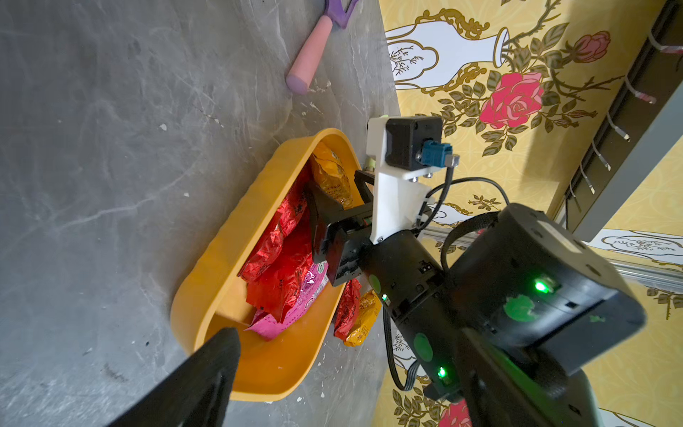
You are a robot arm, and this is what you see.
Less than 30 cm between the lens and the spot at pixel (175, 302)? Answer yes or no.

Yes

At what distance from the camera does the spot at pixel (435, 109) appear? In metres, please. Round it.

0.59

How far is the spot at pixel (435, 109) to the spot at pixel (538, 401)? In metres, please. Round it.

0.62

